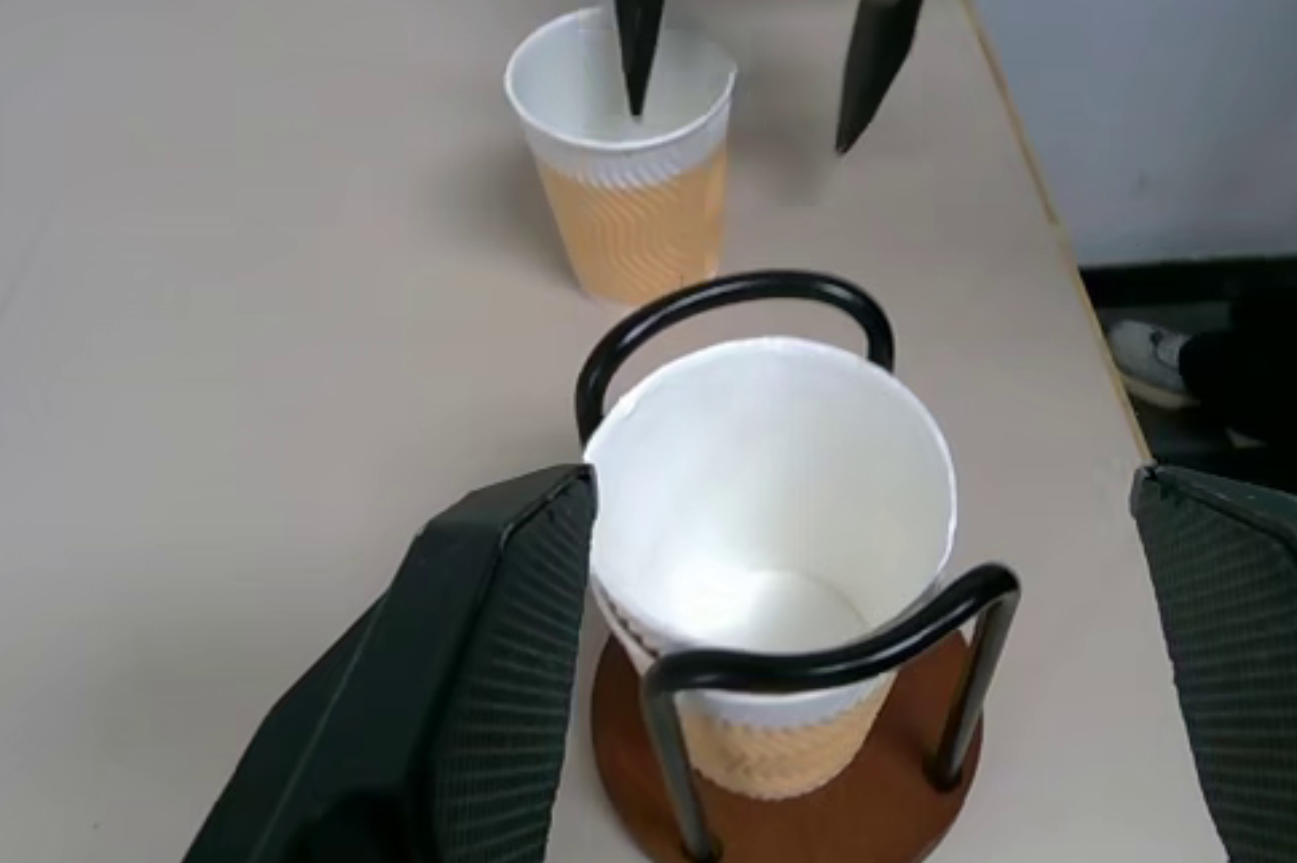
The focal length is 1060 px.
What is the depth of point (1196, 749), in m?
0.093
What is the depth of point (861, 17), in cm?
34.4
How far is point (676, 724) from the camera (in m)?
0.191
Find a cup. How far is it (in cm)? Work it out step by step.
Location: (633, 186)
Opposite edges: (542, 182), (728, 113)
Apparent size = √((728 − 542)² + (182 − 113)²) = 198 px
Actual size ≈ 6.1 cm
Depth = focal length × actual size ÷ apparent size = 1060 × 6.1 ÷ 198 = 32.7 cm
